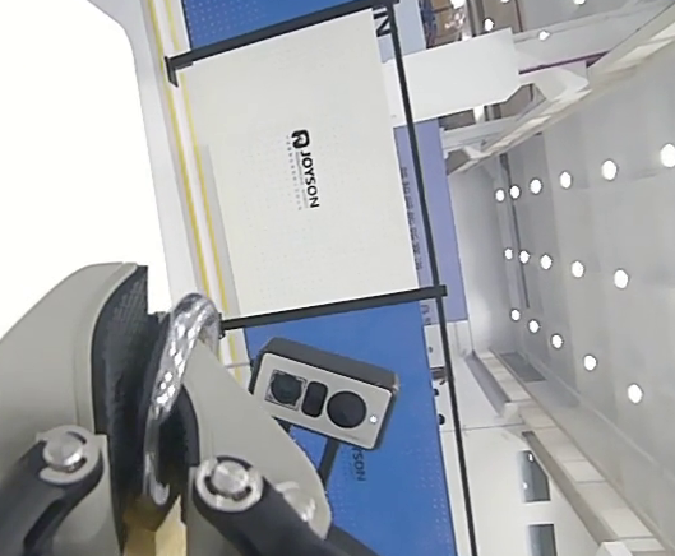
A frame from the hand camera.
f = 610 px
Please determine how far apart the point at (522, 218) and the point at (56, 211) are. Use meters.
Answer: 6.90 m.
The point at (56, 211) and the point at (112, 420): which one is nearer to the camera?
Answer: The point at (112, 420).
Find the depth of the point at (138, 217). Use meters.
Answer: 0.65 m.
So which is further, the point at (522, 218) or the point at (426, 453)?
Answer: The point at (522, 218).
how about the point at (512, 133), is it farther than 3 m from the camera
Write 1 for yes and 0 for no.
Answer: 1
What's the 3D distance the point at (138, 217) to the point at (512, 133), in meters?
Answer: 6.33 m.
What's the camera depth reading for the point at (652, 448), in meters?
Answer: 6.30 m.
